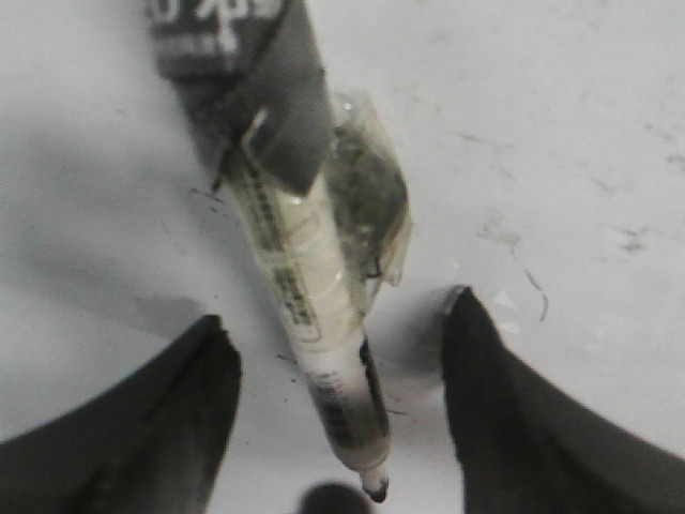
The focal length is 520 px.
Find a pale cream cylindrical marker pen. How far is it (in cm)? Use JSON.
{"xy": [321, 311], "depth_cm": 9.4}
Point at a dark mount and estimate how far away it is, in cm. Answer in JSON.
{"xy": [241, 76], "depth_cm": 6.7}
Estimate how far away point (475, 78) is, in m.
0.091
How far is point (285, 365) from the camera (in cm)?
13.9
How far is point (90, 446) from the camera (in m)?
0.070
